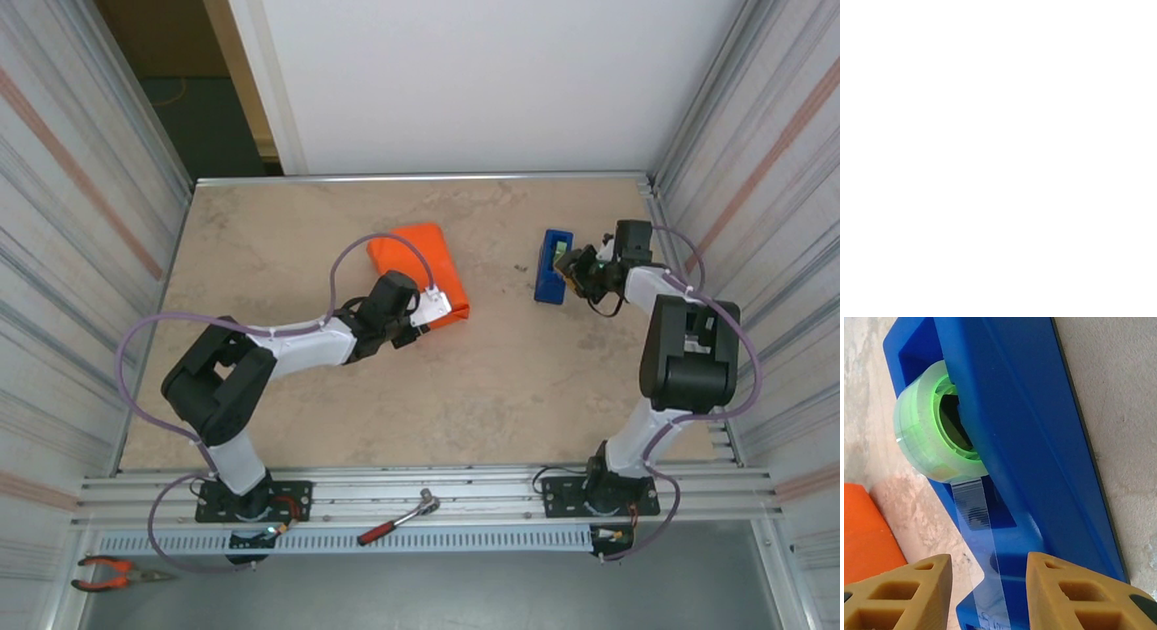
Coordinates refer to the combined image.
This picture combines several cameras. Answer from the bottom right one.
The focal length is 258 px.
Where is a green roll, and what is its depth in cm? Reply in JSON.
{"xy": [932, 428], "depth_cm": 9.0}
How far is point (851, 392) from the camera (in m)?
0.342
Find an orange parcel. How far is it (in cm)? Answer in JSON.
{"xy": [847, 526], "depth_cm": 28.2}
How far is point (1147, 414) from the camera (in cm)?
11.0
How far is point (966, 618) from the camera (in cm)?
10.8
